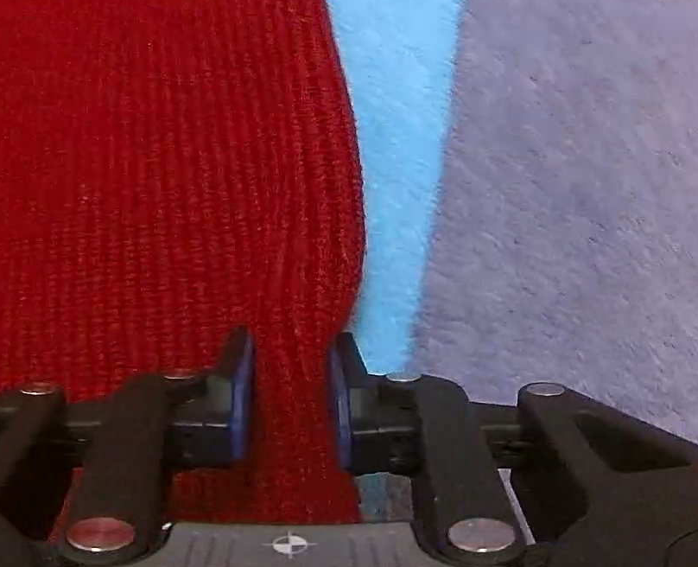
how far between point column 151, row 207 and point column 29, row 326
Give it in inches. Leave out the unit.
2.0
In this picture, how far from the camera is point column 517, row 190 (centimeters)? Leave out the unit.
20.4
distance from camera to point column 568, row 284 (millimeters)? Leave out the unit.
191
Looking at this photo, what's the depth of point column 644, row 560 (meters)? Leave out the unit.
0.056
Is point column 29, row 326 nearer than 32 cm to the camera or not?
yes
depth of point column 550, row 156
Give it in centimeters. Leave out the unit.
20.8
